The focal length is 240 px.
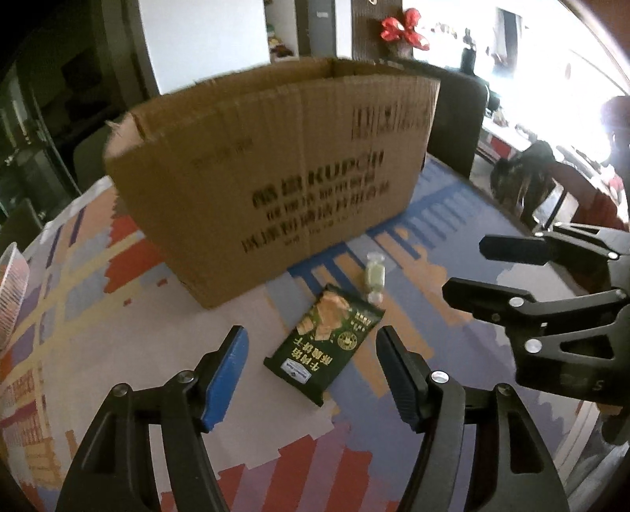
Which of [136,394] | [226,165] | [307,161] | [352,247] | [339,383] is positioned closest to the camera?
[136,394]

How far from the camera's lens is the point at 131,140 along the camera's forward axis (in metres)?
0.124

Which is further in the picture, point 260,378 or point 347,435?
point 260,378

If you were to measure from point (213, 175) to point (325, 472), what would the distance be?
19.5 centimetres

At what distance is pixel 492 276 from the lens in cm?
19.9

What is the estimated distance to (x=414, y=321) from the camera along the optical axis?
0.181m

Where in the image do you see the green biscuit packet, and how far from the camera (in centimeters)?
[325, 351], 16.2 centimeters

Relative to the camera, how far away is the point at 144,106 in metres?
0.145

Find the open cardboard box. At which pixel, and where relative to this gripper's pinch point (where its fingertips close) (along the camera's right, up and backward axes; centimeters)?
(276, 166), offset (-2.0, 9.1, 0.5)

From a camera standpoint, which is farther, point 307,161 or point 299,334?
point 299,334

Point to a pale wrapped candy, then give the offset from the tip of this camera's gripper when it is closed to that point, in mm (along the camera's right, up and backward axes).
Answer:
(373, 278), offset (50, 26, -63)

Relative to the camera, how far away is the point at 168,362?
167 mm

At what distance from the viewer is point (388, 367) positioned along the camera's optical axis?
9.4 cm

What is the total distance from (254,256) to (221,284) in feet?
0.111

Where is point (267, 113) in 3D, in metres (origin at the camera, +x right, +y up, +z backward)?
(-0.022, 0.075, -0.098)

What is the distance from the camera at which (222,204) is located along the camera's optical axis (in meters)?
0.126

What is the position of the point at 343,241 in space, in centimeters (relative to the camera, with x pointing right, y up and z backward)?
(3.0, 2.5, -23.1)

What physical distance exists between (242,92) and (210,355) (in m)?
0.237

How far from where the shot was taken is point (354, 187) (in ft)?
0.566
